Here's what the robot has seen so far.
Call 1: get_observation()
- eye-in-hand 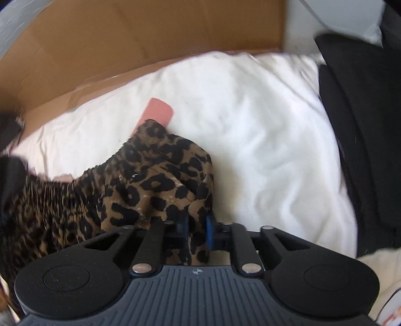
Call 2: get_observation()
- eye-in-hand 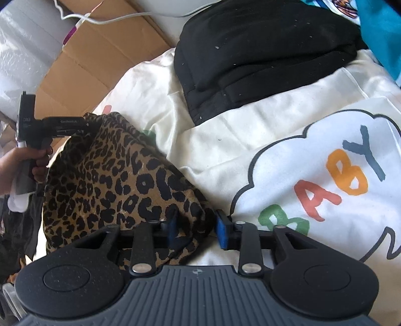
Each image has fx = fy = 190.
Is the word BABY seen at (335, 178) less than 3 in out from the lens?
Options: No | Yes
No
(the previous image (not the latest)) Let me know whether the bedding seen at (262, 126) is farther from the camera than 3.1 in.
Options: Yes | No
Yes
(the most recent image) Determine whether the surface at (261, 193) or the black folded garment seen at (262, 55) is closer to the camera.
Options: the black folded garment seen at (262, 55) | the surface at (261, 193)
the surface at (261, 193)
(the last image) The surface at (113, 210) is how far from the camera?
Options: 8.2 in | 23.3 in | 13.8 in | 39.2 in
8.2 in
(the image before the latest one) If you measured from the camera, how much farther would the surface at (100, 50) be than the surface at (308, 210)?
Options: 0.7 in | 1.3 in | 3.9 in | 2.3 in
3.9 in
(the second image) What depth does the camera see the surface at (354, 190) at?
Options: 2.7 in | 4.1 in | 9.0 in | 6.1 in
4.1 in
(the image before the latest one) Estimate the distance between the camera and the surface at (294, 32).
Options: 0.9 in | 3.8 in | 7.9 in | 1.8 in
7.9 in
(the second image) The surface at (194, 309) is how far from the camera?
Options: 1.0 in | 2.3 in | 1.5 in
1.5 in
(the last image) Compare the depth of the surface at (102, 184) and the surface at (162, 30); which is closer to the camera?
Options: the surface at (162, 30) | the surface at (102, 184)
the surface at (102, 184)
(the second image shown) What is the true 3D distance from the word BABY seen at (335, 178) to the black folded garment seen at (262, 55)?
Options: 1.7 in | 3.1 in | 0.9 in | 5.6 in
5.6 in
